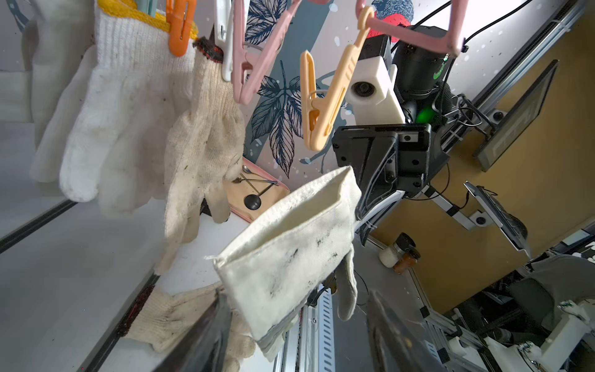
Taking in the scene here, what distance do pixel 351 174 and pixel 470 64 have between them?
0.713 metres

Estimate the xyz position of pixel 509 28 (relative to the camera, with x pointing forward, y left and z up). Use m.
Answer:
(0.558, -0.570, 0.385)

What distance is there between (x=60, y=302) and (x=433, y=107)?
1.823ft

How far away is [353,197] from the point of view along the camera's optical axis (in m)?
0.172

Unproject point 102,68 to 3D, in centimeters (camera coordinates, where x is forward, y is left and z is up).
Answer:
(17.5, 16.3, 8.9)

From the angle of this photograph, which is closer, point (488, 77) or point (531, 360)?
point (488, 77)

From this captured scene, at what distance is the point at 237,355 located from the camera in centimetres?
34.3

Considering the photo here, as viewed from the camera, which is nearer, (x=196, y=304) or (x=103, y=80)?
(x=103, y=80)

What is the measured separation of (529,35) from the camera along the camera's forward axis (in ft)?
1.827

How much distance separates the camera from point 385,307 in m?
0.081

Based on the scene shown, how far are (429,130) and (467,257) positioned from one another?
1060 millimetres

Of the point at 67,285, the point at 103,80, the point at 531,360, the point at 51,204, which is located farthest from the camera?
the point at 531,360

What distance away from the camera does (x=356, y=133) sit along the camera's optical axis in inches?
9.39

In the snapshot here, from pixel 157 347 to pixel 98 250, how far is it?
0.590ft

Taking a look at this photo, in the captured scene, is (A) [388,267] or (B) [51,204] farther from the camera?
(A) [388,267]

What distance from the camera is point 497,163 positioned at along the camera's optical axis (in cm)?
73.7

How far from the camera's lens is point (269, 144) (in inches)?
30.75

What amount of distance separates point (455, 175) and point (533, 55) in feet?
1.183

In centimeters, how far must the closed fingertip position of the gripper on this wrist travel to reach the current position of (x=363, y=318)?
56.6

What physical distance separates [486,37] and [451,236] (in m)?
0.706

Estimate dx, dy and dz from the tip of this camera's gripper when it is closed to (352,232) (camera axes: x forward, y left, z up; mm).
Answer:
(96, -52, 7)

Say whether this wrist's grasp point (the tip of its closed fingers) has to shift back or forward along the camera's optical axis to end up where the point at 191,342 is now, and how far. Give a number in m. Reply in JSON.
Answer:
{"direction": "back", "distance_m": 0.028}

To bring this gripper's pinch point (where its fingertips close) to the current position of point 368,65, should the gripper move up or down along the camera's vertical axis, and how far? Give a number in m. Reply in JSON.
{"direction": "up", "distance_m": 0.141}

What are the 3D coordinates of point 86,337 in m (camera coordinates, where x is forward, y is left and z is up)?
(0.272, 0.274, -0.190)

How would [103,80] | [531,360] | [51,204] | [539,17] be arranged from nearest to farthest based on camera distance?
[103,80] < [51,204] < [539,17] < [531,360]

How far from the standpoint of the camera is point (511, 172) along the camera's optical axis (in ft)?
2.438

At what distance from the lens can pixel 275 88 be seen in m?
0.696
